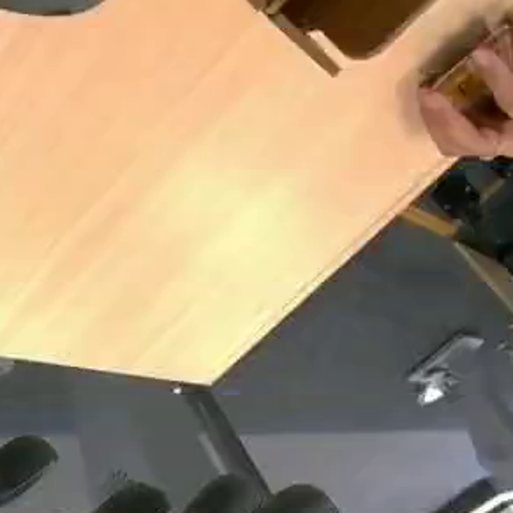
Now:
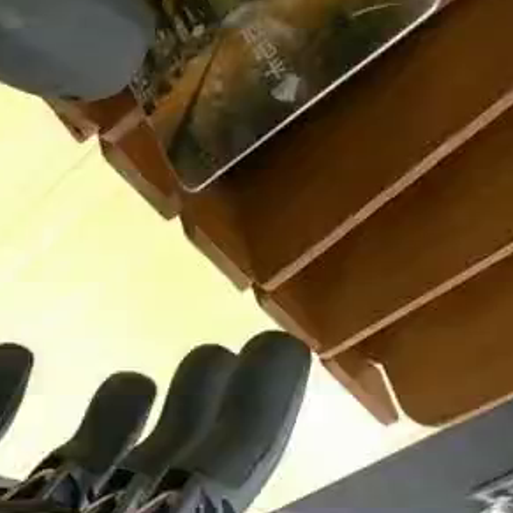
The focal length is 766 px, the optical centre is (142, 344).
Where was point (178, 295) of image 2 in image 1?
[112, 112]
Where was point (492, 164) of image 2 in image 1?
out of view
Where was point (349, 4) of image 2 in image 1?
out of view
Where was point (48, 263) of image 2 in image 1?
out of view
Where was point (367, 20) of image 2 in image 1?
out of view
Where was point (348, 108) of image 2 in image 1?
out of view
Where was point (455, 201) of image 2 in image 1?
out of view
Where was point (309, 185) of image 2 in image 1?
out of view
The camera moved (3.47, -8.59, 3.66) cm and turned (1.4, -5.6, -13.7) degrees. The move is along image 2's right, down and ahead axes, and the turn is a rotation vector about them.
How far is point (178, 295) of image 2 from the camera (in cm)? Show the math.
Same point in image 1: (112, 112)
Lens distortion: small
Without the rotation = (112, 112) rotated by (-1.4, 5.6, 13.7) degrees = (240, 140)
Parallax in y = 140 - 295 = -155 px
Pixels from centre = 140 - 344 = -204 px
Depth = (focal length * move down - pixels from centre * move ahead) / parallax = (766 * (-8.59) - (-204) * 3.66) / (-155) = (-6579.94 - (-746.64)) / (-155) = -5833.3 / (-155) = 37.6 cm
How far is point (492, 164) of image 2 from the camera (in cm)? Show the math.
Same point in image 1: out of view, so can't triangulate
Estimated depth ≈ 17.4 cm
